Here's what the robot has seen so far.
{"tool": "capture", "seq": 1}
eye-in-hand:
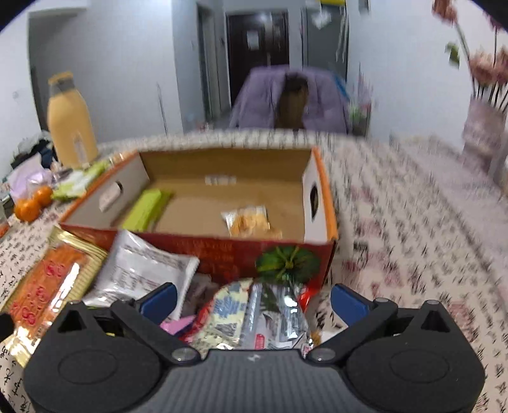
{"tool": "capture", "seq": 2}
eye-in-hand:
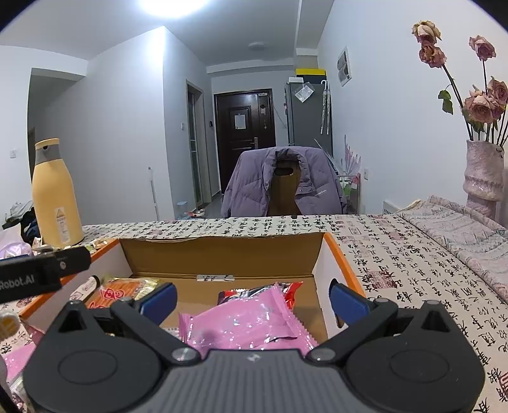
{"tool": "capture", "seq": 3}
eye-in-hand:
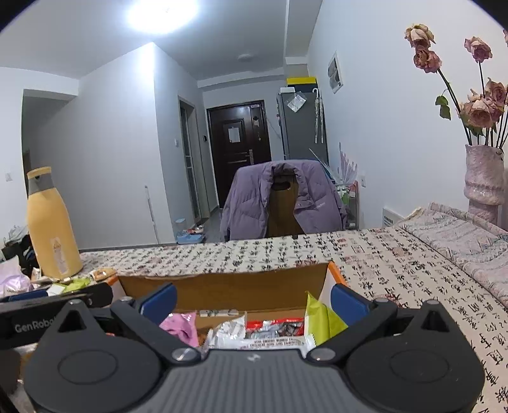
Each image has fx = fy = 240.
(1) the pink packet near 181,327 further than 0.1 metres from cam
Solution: Yes.
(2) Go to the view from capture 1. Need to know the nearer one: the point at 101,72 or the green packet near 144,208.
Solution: The green packet near 144,208.
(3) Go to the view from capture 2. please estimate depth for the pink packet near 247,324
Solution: About 0.162 metres.
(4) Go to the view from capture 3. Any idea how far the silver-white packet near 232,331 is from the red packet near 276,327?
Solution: About 0.044 metres.
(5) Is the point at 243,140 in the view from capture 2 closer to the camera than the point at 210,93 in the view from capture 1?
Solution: No.
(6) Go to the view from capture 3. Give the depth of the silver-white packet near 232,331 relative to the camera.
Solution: About 0.219 metres.
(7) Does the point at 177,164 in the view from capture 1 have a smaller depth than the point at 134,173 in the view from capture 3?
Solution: Yes.
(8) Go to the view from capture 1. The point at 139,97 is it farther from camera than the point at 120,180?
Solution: Yes.
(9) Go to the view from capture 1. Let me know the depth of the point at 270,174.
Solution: About 0.396 metres.
